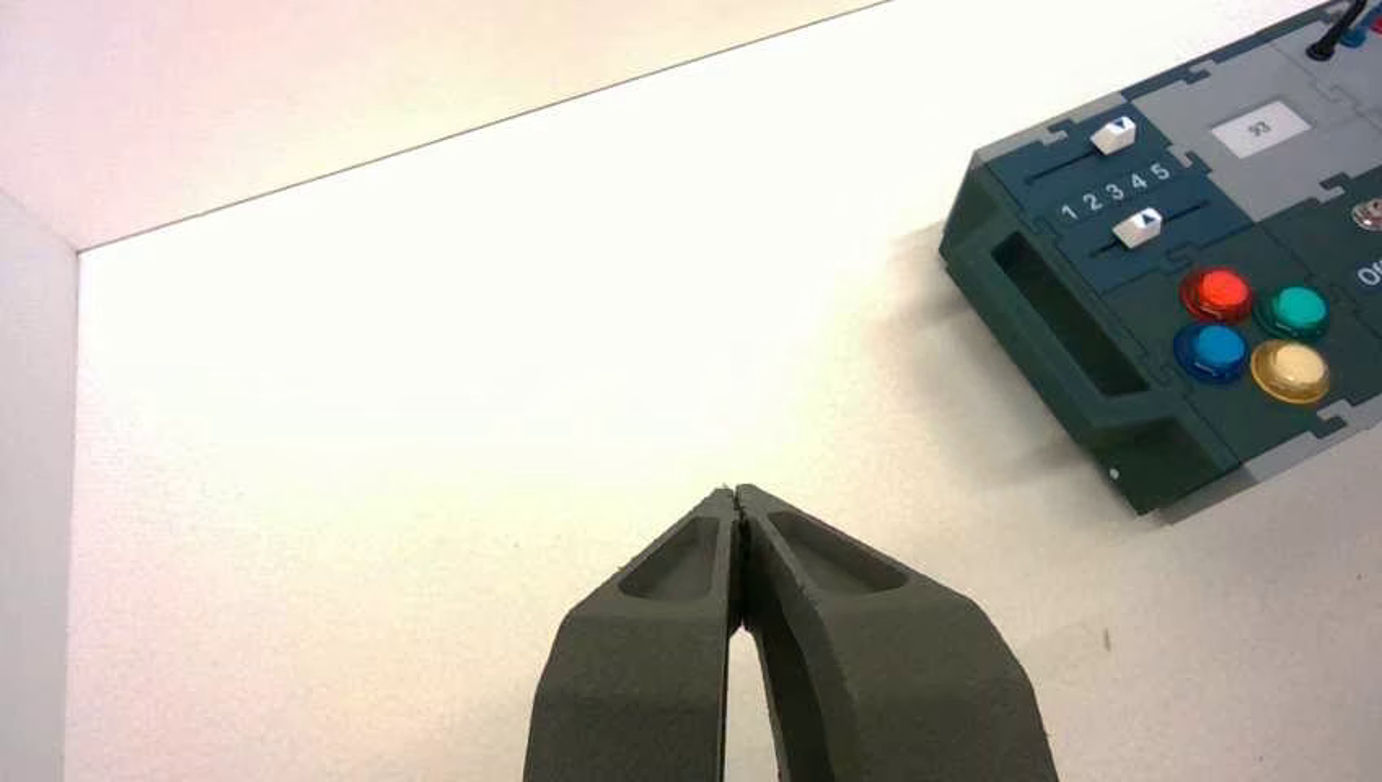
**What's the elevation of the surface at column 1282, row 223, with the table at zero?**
9cm

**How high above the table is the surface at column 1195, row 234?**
9cm

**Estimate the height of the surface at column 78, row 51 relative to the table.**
14cm

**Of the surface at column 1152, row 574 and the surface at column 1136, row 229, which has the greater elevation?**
the surface at column 1136, row 229

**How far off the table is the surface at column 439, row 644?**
0cm

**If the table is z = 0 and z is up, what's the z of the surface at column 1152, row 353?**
9cm

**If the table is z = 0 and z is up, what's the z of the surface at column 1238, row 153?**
8cm

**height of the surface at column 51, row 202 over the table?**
5cm

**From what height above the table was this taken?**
41cm

